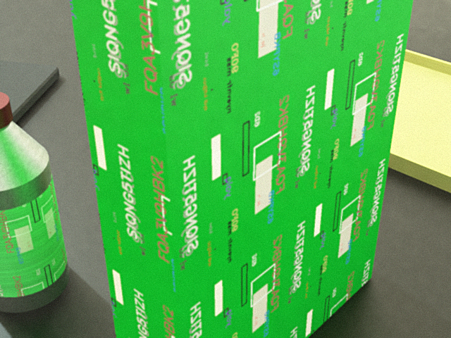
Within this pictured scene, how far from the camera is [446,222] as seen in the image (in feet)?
1.85

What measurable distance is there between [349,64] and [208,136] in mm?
109

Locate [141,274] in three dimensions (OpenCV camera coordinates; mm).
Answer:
(-41, 52, 336)

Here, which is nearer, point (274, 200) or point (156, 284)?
point (156, 284)

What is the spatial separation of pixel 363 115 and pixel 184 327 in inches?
6.26

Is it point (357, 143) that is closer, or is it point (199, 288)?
point (199, 288)

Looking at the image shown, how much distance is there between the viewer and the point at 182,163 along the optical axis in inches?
11.36

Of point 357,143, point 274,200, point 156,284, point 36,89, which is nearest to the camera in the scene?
point 156,284

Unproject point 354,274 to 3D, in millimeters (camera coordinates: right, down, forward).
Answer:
(90, 73, 482)

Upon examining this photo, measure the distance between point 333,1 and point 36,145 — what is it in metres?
0.22

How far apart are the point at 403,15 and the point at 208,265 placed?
0.18m

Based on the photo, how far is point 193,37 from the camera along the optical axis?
264 mm

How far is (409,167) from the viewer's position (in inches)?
24.26

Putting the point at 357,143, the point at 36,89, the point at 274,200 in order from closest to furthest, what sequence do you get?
the point at 274,200 < the point at 357,143 < the point at 36,89

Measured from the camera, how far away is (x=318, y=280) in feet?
1.44

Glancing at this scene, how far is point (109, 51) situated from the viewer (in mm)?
275

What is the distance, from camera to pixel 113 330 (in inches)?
18.49

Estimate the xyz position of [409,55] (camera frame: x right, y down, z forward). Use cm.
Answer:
(21.4, -13.2, 80.3)

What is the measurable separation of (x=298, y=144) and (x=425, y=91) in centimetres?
43.6

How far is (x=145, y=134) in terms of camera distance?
11.13 inches

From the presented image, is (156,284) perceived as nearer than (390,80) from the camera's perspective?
Yes

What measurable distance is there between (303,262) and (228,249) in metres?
0.09

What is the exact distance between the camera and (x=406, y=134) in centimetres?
67.4
